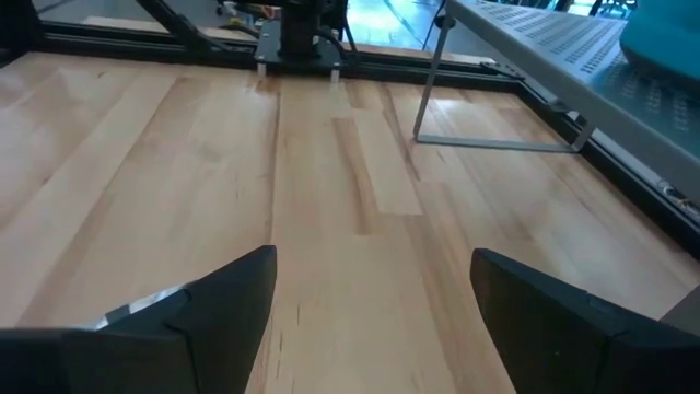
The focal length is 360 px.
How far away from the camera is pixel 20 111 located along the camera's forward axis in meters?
0.366

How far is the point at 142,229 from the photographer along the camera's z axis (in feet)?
0.878

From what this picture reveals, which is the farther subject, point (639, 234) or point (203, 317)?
point (639, 234)

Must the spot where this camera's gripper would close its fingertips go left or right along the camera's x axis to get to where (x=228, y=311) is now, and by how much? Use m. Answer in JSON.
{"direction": "left", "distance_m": 0.035}

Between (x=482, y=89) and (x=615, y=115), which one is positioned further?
(x=482, y=89)

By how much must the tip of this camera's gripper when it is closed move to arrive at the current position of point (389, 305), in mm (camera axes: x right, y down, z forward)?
(20, 55, 137)

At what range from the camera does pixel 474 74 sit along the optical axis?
590 mm

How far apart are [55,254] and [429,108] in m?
0.444

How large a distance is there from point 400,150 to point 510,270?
0.328 m

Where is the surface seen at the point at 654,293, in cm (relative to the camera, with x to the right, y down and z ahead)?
(25.2, 7.7, 28.7)

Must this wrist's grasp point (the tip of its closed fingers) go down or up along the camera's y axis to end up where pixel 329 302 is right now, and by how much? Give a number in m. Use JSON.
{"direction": "down", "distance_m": 0.051}

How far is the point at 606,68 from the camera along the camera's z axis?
20.6 cm

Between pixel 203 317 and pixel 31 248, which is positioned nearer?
pixel 203 317

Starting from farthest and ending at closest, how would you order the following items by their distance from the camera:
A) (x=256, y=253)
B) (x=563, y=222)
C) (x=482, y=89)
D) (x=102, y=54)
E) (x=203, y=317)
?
1. (x=482, y=89)
2. (x=102, y=54)
3. (x=563, y=222)
4. (x=256, y=253)
5. (x=203, y=317)

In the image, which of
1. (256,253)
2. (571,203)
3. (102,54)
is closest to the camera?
(256,253)

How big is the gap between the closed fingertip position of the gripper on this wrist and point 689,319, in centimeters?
12.1

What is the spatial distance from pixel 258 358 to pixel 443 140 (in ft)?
1.076

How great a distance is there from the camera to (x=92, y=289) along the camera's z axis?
0.225 meters

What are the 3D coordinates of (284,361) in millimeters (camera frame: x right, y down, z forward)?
(-36, 95, 207)

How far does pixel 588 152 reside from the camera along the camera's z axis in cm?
45.0

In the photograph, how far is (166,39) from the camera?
51.9cm

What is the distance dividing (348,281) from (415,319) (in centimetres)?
5.3

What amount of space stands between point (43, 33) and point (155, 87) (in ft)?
0.614

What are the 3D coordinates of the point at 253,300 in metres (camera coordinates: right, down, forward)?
(-0.023, 0.025, 0.087)

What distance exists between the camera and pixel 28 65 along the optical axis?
1.467ft

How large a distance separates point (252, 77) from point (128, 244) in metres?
0.328

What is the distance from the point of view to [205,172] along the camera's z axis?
32.9cm
